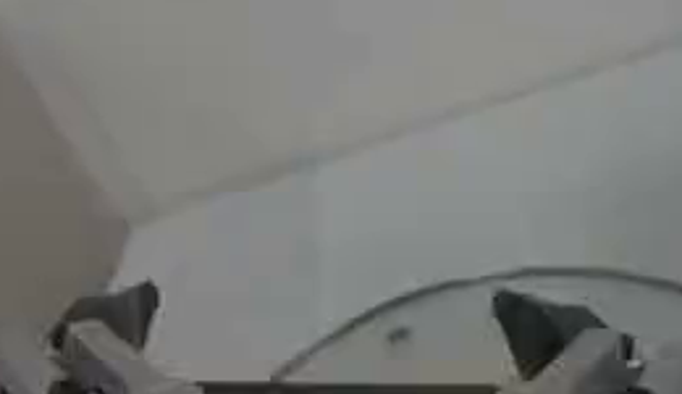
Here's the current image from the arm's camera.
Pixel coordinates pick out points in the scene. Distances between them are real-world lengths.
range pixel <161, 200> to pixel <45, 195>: 97 mm
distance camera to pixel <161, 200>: 717 mm
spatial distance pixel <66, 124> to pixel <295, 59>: 193 mm
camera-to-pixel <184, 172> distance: 705 mm
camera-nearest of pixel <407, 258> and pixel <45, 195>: pixel <407, 258>
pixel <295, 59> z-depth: 658 mm
